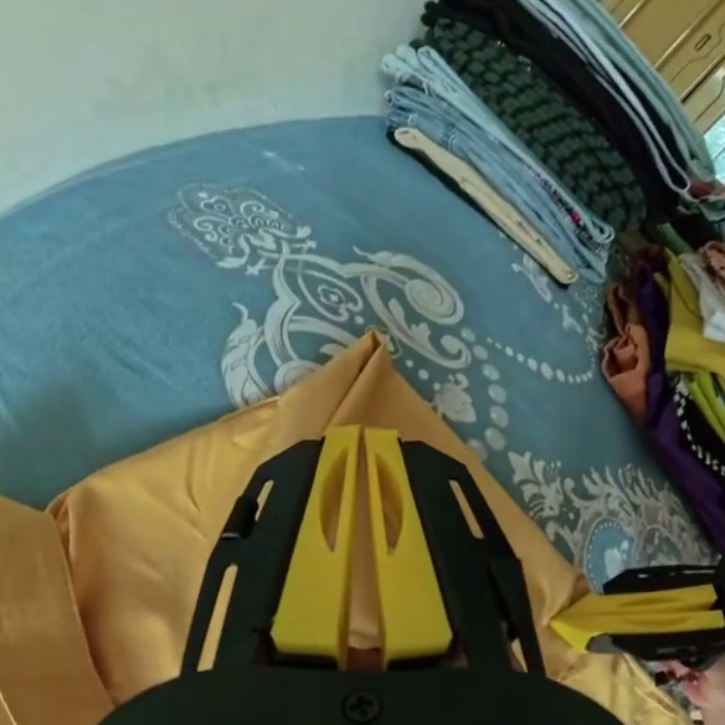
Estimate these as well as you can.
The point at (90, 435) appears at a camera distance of 16.7 cm.
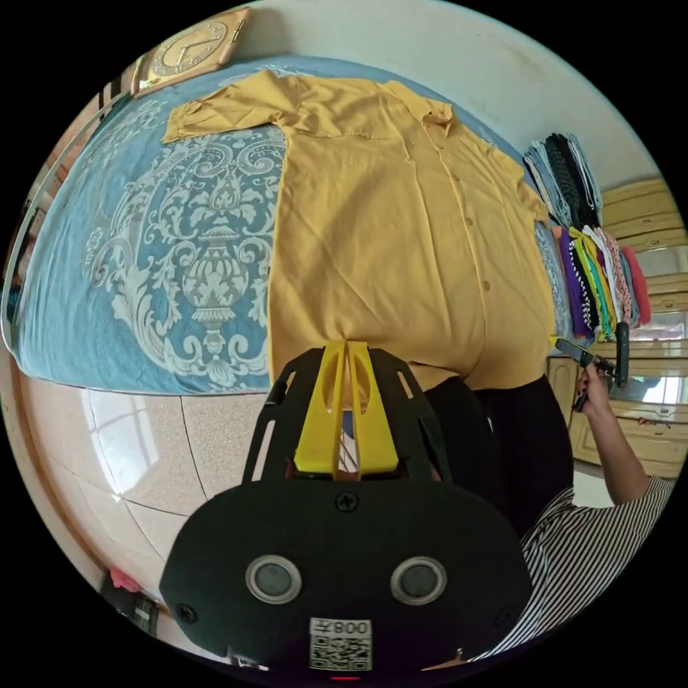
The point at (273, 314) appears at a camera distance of 18.1 cm.
